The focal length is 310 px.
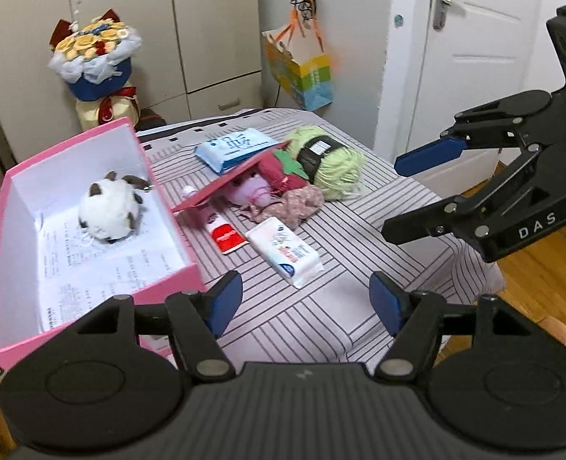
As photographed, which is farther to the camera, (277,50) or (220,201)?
(277,50)

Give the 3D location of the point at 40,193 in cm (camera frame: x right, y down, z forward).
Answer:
(-35.6, -4.3, 35.1)

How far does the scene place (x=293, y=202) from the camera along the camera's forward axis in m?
0.36

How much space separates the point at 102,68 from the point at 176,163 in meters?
0.41

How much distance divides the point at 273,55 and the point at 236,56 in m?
0.28

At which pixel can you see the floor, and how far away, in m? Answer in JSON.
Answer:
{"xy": [551, 277], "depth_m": 0.996}

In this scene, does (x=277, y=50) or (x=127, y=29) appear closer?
(x=127, y=29)

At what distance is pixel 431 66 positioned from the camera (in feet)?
2.44

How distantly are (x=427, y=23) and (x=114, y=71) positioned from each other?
84.0cm

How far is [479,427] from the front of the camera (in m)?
0.04

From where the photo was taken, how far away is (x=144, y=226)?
382mm

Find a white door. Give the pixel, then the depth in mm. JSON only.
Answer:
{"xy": [479, 42], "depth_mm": 753}

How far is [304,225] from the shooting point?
39.2 centimetres

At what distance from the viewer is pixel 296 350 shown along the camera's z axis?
27.8cm

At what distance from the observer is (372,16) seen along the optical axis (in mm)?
635

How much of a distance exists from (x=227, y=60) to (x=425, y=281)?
1.12m

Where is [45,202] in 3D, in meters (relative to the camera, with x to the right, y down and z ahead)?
(-0.355, -0.031, 0.364)

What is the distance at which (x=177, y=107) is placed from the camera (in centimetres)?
108.6

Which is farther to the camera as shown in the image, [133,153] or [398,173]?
[133,153]
